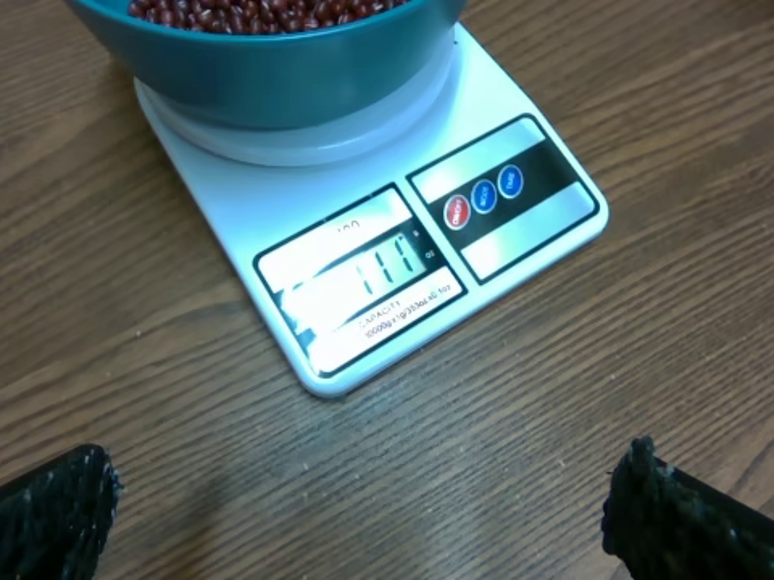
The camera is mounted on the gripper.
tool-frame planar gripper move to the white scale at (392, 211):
right by 1 cm / up by 1 cm
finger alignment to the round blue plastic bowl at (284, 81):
left by 3 cm / up by 6 cm
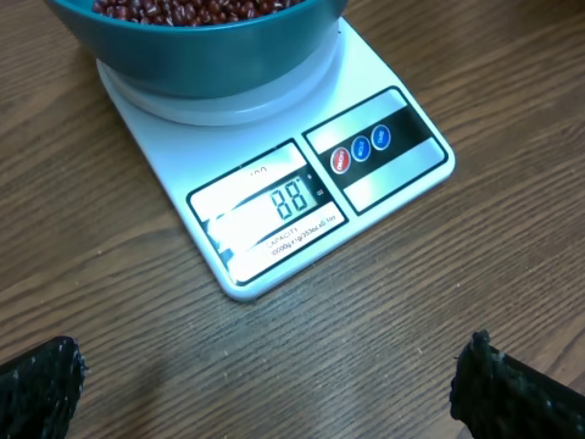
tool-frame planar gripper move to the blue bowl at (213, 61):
left by 2 cm / up by 6 cm
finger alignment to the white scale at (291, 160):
right by 1 cm / up by 1 cm
